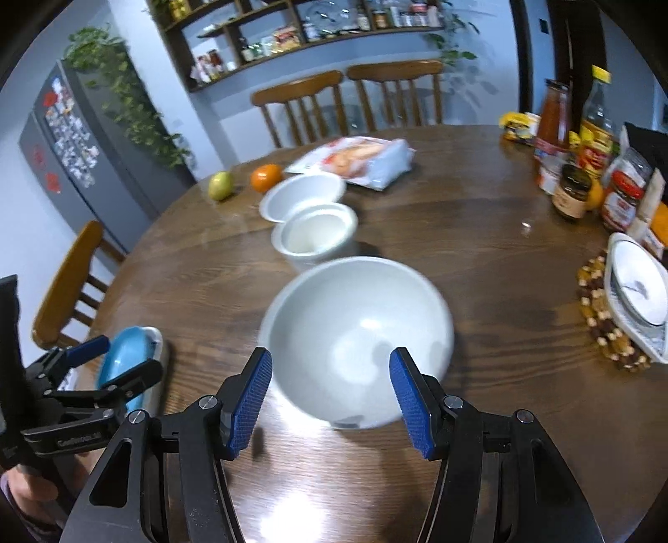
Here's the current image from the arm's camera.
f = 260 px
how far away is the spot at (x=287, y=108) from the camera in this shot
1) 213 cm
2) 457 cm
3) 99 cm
3
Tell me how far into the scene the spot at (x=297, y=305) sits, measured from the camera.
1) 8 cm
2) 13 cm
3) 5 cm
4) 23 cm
4
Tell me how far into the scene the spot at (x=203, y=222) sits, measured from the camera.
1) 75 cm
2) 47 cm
2
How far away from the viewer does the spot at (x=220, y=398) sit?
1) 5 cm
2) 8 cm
2
